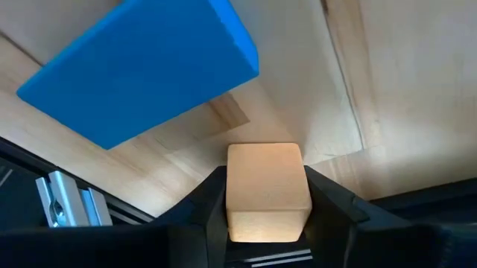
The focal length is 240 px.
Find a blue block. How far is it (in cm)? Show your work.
Location: (166, 53)
Edge pixels: (108, 14), (162, 122)
Size in pixels = sqrt((162 - 108)**2 + (122 - 14)**2) = 121 px
Actual size ~ 3.1 cm
Depth = focal length * actual size / size in pixels = 240 * 3.1 / 121 = 6.1 cm
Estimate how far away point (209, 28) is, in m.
0.053
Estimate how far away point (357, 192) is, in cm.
13.4
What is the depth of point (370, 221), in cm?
6.0
